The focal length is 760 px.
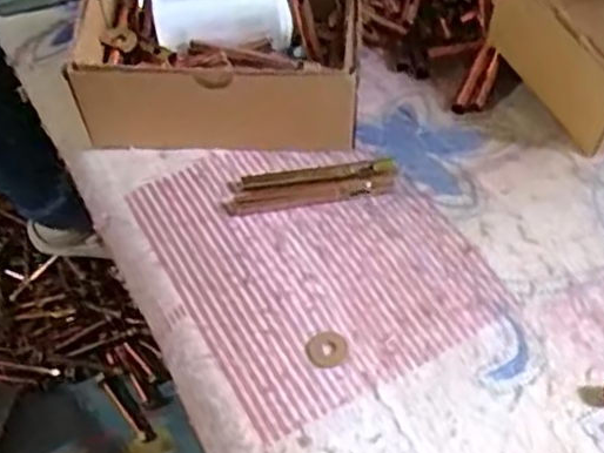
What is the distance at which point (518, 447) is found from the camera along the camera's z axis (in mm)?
391

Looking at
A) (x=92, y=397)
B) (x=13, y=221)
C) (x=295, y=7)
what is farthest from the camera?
(x=13, y=221)

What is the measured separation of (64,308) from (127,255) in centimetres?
56.2

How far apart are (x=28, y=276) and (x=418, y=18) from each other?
69.7 centimetres

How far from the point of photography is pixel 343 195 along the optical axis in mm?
492

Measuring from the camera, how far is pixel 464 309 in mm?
446

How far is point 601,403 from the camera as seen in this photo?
406mm

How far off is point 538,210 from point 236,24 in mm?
232

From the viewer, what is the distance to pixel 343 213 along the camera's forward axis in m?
0.486

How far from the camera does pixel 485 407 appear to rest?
0.405 meters

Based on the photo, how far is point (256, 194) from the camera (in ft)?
1.610

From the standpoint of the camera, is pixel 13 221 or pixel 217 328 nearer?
pixel 217 328

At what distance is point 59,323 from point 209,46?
610 mm

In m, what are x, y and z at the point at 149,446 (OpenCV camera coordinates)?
(-0.180, 0.262, 0.913)

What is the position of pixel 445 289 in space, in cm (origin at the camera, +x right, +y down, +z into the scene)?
(8.6, 3.8, 45.3)

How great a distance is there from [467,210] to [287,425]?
0.608 ft

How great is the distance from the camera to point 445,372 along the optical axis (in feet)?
1.372

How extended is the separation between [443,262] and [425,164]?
0.084 meters

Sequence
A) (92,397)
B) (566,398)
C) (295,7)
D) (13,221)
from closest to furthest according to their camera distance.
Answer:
(566,398) < (295,7) < (92,397) < (13,221)

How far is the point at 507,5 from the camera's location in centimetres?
53.0

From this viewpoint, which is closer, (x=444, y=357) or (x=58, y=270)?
(x=444, y=357)

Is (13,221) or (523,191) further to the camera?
(13,221)

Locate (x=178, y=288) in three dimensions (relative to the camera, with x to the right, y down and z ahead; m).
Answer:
(-0.074, 0.037, 0.460)
